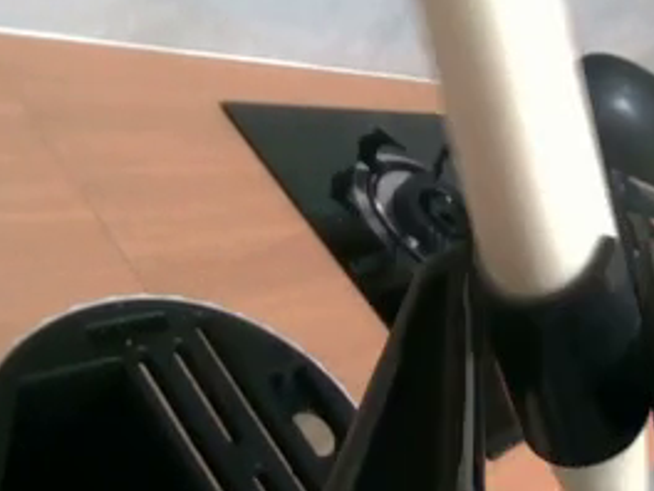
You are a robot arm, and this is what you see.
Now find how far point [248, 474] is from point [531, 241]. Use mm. 207
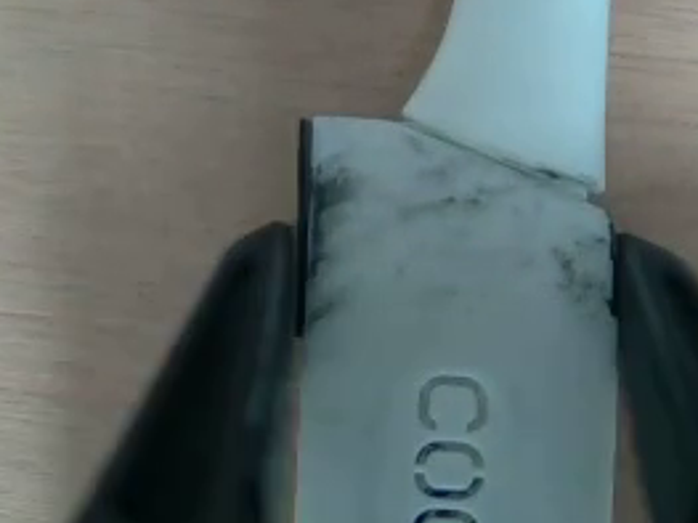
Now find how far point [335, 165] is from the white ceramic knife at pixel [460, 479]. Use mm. 45
